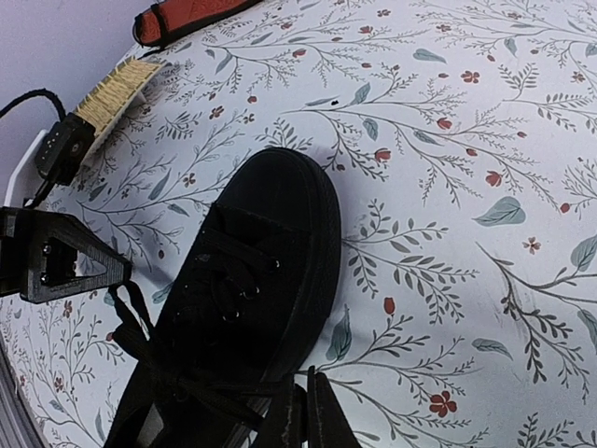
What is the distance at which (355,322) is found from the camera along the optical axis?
0.553ft

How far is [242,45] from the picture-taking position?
34.4 cm

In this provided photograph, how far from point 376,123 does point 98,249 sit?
221 millimetres

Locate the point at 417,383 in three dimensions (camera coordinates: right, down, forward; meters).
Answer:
(0.061, 0.083, 0.143)

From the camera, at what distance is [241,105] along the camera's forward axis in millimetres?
286

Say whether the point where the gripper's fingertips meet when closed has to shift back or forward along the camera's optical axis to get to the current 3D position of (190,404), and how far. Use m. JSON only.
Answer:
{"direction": "forward", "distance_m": 0.028}

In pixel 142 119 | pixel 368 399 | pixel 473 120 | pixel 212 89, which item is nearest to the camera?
pixel 368 399

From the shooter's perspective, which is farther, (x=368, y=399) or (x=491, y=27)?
(x=491, y=27)

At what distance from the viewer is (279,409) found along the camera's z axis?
2.77 inches

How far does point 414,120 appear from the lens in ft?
0.704

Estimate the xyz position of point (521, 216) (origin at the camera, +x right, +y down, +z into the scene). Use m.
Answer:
(0.134, -0.004, 0.160)

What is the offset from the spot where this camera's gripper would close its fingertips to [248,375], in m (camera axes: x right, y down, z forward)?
(-0.027, 0.023, 0.050)

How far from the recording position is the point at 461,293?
155 mm

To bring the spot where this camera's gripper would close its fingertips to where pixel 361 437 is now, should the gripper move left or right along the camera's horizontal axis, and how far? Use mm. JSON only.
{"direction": "right", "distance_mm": 31}

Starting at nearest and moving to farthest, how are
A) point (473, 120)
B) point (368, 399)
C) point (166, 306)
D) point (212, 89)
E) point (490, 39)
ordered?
point (368, 399) < point (166, 306) < point (473, 120) < point (490, 39) < point (212, 89)

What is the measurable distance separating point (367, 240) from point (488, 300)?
80 millimetres

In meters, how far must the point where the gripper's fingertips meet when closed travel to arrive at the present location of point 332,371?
0.075

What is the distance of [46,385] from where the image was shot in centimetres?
22.1

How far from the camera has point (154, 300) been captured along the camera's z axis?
0.221 m

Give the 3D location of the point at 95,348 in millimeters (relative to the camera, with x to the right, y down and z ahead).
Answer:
(-175, 108, 219)

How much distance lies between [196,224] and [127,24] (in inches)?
24.12

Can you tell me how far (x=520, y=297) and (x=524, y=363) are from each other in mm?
37

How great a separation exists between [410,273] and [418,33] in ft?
0.778

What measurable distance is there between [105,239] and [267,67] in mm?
238

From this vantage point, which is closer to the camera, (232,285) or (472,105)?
(232,285)

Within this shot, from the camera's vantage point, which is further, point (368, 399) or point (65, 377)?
point (65, 377)

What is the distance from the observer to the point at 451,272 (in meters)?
0.162
